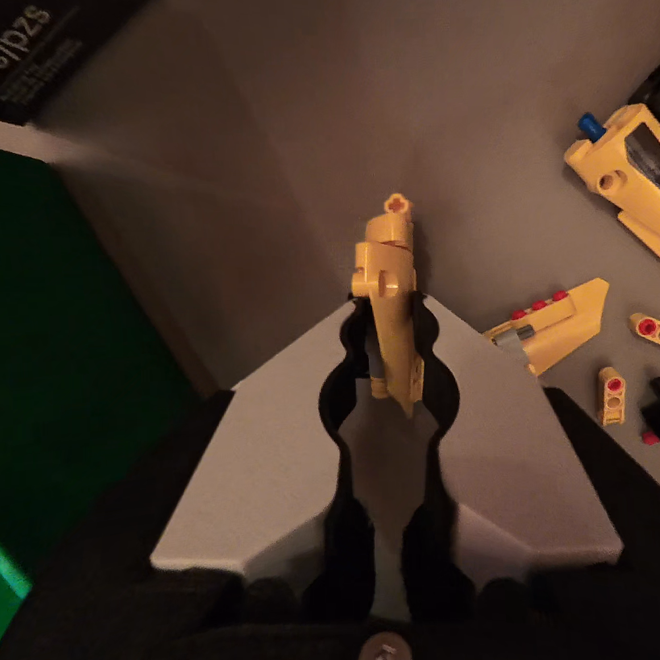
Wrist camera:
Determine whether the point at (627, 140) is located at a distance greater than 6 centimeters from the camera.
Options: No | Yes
Yes
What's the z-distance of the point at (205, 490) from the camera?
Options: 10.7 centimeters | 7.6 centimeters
7.6 centimeters
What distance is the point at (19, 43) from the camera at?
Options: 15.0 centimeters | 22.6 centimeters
15.0 centimeters
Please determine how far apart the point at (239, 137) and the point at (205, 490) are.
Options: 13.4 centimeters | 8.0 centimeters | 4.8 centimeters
13.4 centimeters
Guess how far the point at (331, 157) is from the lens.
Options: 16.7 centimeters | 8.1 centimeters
16.7 centimeters
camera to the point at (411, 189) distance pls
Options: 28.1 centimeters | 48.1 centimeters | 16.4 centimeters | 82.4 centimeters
16.4 centimeters
